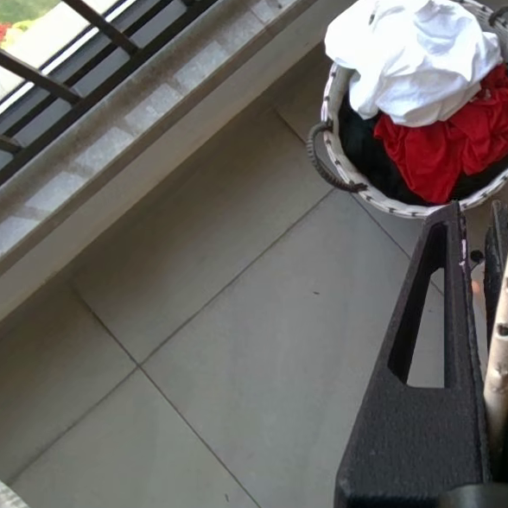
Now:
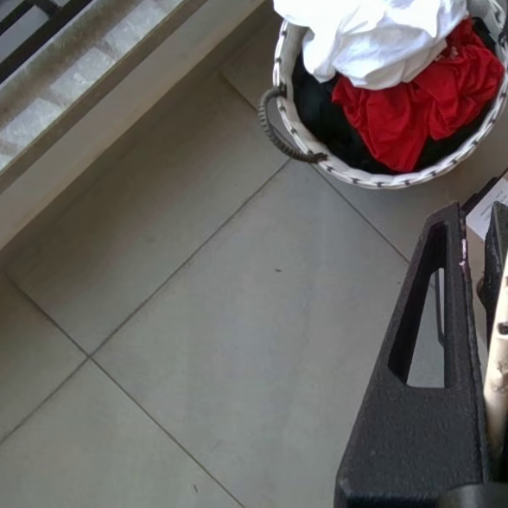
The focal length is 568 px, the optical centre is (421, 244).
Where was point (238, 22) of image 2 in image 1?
[291, 63]
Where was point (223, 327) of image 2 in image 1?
[262, 345]
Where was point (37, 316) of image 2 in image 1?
[95, 326]
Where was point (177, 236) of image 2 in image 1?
[225, 257]
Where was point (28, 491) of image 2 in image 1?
[74, 489]
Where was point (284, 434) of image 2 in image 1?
[313, 451]
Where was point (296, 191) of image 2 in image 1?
[337, 219]
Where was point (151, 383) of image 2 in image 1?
[193, 394]
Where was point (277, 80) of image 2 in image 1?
[325, 116]
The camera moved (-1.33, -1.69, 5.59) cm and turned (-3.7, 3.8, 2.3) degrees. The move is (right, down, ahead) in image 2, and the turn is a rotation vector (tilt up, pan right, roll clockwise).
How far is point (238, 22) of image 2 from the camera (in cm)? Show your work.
In image 1: (291, 63)
Lens distortion: small
Corrected for the turn = (291, 63) rotated by (3.7, -3.8, -2.3) degrees = (239, 24)
Parallax in y = 24 - 22 = 2 px, too small to triangulate
Depth by eye ≈ 108.0 cm
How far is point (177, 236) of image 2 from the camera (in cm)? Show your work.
In image 1: (225, 257)
Lens distortion: small
Corrected for the turn = (225, 257) rotated by (3.7, -3.8, -2.3) degrees = (182, 229)
Parallax in y = 229 - 236 = -7 px, too small to triangulate
Depth by eye ≈ 115.4 cm
